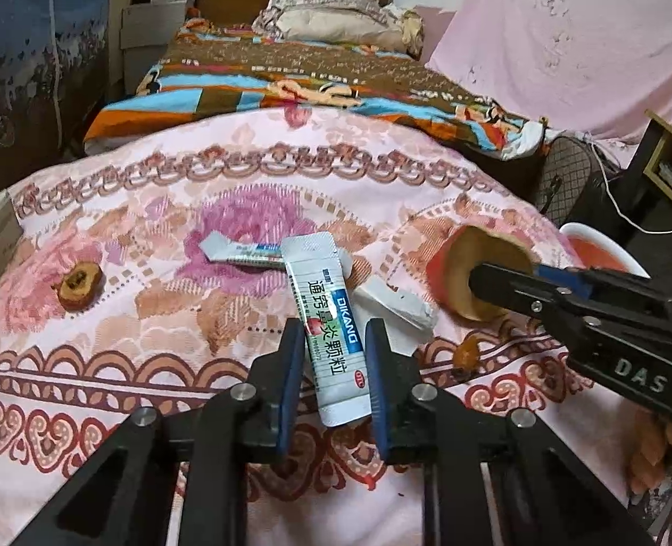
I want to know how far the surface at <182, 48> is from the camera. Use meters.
0.96 m.
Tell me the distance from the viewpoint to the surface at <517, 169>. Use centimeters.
About 75 cm.
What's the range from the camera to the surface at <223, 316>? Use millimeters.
About 126 mm from the camera.
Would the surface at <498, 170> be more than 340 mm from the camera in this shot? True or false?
true
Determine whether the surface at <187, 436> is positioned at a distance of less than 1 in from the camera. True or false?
false
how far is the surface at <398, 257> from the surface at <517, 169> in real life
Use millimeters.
It comes to 778 mm.
